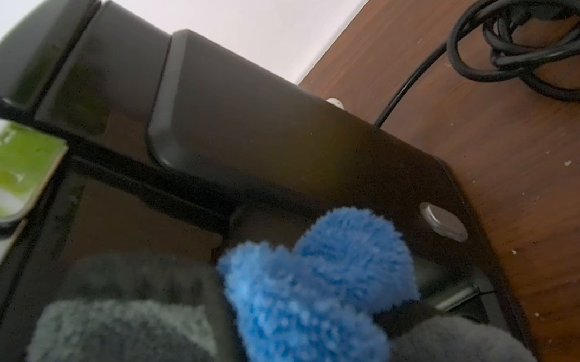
Prompt: Please compare the spot at 556,57 and the spot at 356,90 and say which is nearer to the camera.
Response: The spot at 556,57, I think.

Prompt: Please compare the spot at 187,157 and the spot at 350,84 and say which is nearer to the camera.
Response: The spot at 187,157, I think.

Prompt: Please compare the spot at 348,50 and the spot at 111,142 and say which is nearer to the camera.
Response: The spot at 111,142, I think.

